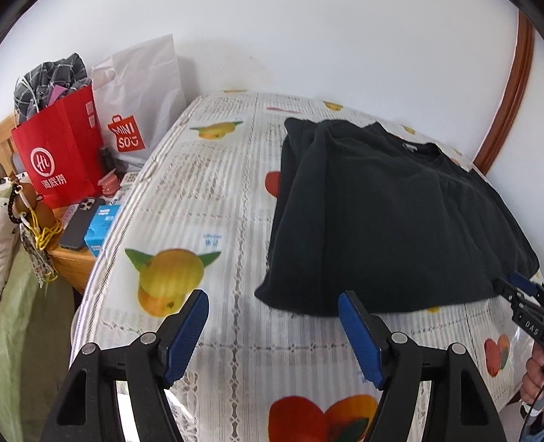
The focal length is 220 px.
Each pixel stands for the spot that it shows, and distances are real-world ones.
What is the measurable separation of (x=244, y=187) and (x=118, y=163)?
425 mm

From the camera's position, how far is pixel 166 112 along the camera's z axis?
414 mm

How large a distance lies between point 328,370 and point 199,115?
400 mm

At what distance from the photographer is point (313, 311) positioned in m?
0.14

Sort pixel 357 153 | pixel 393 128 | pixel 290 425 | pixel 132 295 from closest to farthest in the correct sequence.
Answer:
pixel 290 425 → pixel 132 295 → pixel 357 153 → pixel 393 128

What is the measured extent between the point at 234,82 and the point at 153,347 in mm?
554

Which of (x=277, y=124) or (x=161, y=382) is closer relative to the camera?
(x=161, y=382)

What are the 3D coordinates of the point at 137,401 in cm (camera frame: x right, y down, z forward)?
(-3.8, 4.9, 3.8)

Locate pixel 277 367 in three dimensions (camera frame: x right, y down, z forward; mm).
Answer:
(4, 94, 122)

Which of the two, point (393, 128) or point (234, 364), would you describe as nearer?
point (234, 364)

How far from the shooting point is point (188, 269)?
0.16 m

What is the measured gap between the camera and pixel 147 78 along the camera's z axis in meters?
0.34

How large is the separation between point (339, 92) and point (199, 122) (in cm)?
36.2

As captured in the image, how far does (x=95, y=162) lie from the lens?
1.262 ft

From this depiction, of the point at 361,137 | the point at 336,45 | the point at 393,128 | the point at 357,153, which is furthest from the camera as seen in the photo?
the point at 393,128

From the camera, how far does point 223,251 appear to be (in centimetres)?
17.5

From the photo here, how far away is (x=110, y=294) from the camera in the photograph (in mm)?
131

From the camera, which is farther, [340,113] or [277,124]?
[340,113]

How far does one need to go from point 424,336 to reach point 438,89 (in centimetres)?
66.5

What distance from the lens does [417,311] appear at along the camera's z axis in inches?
5.79

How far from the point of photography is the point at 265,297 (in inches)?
5.86

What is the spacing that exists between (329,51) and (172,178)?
463 millimetres

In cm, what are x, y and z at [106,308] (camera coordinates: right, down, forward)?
(-12.3, 6.3, 12.3)
